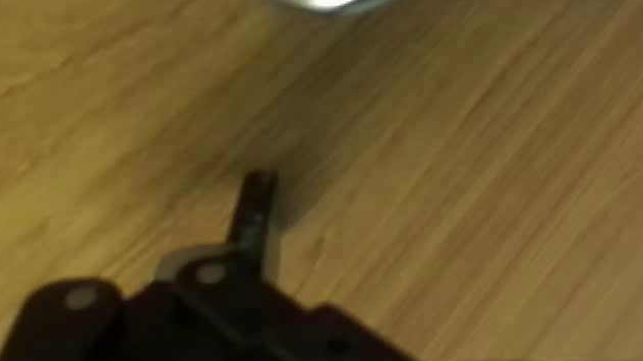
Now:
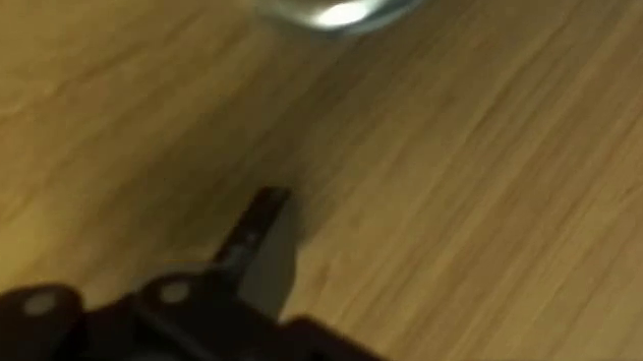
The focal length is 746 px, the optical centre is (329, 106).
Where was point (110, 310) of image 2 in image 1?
on the gripper
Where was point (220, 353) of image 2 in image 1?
on the gripper
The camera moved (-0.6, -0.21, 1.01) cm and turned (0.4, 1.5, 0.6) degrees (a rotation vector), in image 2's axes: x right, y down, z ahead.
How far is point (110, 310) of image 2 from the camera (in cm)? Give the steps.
In image 1: it moves with the camera, so can't triangulate
Depth by eye ≈ 11.2 cm
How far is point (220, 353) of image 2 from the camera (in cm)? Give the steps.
In image 1: it moves with the camera, so can't triangulate
Depth by eye ≈ 9.9 cm
